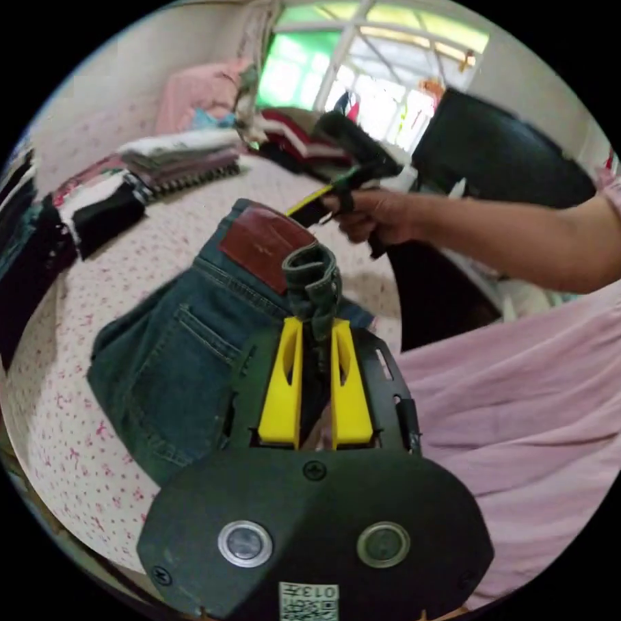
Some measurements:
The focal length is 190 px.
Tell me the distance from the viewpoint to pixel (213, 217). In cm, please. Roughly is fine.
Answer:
Approx. 37 centimeters
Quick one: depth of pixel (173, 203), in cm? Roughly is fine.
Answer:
Approx. 38 centimeters
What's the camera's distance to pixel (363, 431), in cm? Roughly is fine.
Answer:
Approx. 6 centimeters
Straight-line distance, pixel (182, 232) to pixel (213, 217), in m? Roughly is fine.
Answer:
Approx. 0.08 meters
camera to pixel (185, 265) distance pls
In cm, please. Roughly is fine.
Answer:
Approx. 29 centimeters
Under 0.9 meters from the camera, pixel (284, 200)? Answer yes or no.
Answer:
Yes
